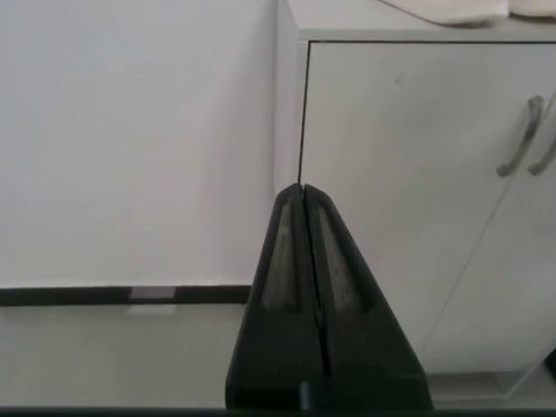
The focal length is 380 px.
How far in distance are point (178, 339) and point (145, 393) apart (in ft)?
0.259

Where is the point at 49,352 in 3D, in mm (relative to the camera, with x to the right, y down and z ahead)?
(-312, 196, 503)

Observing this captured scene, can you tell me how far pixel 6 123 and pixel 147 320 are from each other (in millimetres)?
321

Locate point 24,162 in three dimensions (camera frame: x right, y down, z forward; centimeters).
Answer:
(-34.9, -6.3, 51.1)

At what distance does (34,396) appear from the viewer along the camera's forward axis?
459 millimetres

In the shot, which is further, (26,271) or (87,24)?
(26,271)

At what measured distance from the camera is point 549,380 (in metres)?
0.477

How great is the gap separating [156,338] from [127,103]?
31.7cm

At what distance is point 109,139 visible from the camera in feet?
1.632

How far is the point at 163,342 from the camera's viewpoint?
51.6 cm

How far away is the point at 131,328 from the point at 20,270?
232mm

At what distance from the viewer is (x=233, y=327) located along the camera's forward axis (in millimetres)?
537

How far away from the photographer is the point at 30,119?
47.2 cm

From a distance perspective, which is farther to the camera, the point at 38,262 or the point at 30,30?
the point at 38,262

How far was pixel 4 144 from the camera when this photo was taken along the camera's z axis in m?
0.492

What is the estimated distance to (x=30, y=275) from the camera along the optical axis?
60.5 centimetres
